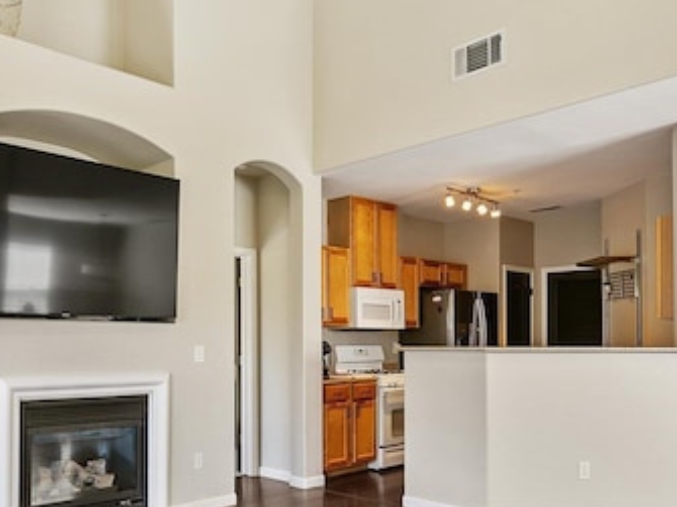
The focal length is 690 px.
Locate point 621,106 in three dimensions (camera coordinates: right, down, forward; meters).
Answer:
(1.80, -0.93, 4.93)

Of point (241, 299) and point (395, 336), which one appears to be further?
point (395, 336)

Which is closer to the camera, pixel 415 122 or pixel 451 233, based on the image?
pixel 415 122

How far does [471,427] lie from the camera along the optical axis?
4939 mm

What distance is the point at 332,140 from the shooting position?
6.17 meters

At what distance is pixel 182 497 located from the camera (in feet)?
15.5

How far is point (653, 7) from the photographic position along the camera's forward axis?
4526 mm

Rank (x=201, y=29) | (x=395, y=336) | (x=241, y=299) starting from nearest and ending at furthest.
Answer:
(x=201, y=29)
(x=241, y=299)
(x=395, y=336)

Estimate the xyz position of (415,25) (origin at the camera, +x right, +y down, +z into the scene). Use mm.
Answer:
(558, -1749, 5709)

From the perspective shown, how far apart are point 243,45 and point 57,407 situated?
3.28 m

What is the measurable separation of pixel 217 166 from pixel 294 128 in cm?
105

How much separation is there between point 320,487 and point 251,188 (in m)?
2.80

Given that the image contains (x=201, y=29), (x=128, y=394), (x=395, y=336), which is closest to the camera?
(x=128, y=394)

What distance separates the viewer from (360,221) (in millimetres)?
7203

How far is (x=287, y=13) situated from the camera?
6.24 meters

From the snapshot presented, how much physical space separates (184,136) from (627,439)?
12.2 feet

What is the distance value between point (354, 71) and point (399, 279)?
2495 millimetres

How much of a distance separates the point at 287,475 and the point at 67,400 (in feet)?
8.20

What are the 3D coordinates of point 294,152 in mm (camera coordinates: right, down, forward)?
(-408, -863, 6110)

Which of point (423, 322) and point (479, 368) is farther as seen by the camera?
point (423, 322)

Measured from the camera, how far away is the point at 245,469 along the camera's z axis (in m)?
6.21

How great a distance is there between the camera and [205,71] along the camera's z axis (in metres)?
5.39

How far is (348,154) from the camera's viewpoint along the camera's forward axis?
19.9ft
